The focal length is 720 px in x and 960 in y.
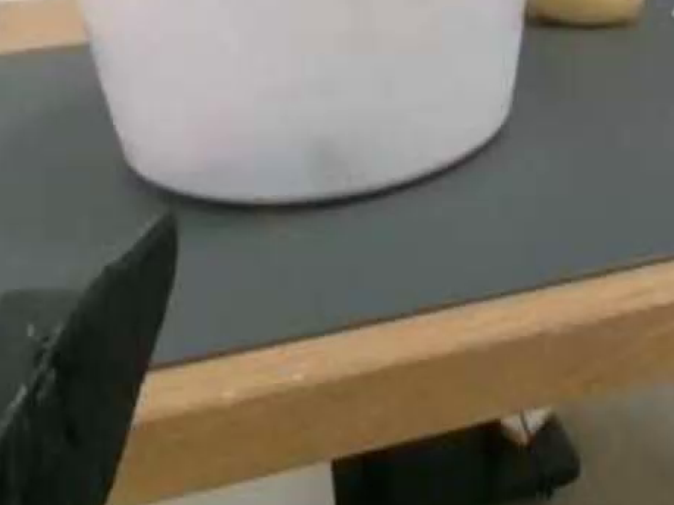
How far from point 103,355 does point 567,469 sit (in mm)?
1233

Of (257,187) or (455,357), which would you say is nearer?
(455,357)

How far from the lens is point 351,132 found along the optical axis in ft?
0.893

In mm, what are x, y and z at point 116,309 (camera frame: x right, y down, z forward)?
(-32, 6, 107)

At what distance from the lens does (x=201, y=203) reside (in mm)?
299

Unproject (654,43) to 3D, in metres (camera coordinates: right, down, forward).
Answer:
(0.193, -0.096, 0.418)

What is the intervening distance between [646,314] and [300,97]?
0.133 meters

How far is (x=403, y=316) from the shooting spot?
226 millimetres

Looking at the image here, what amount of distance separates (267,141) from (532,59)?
0.207 m

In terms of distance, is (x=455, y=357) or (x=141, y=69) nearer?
(x=455, y=357)

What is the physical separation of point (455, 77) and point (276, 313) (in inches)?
4.25

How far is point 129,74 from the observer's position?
0.282 m

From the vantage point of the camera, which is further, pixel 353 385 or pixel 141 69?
pixel 141 69

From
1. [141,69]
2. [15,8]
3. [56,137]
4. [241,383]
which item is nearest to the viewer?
[241,383]

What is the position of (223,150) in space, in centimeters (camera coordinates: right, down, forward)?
(-4.2, -2.9, 27.5)

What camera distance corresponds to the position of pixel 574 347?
0.721ft

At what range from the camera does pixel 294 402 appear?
8.34 inches

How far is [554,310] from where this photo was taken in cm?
22.2

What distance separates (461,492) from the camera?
120.9 centimetres

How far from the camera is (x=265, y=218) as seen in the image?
0.934 ft

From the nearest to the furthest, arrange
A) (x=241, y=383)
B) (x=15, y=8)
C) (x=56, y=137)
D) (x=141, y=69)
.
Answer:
(x=241, y=383), (x=141, y=69), (x=56, y=137), (x=15, y=8)

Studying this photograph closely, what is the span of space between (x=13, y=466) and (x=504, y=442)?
50.20 inches

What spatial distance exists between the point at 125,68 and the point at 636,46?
0.972ft
